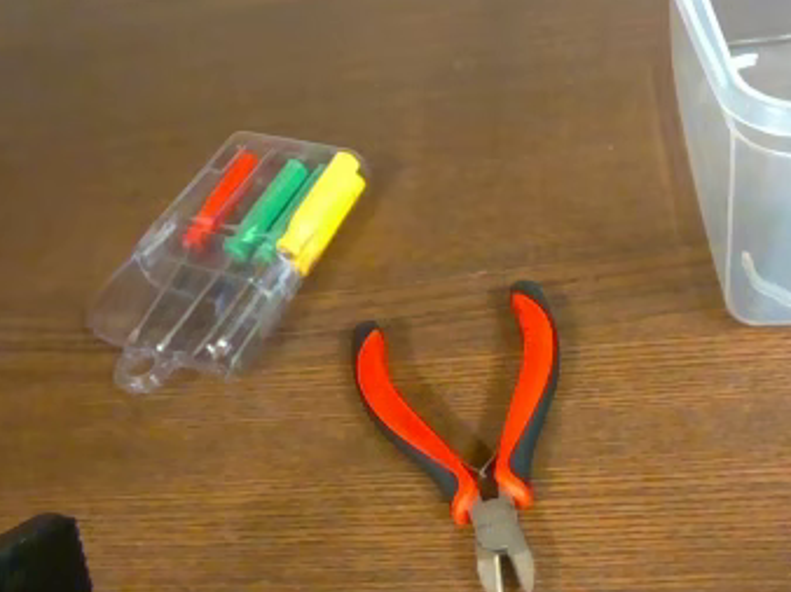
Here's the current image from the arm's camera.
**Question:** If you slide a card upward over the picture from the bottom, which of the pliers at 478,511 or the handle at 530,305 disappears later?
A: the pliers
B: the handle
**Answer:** B

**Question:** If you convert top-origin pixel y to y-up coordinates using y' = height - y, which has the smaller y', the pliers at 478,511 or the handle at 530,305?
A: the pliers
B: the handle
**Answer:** A

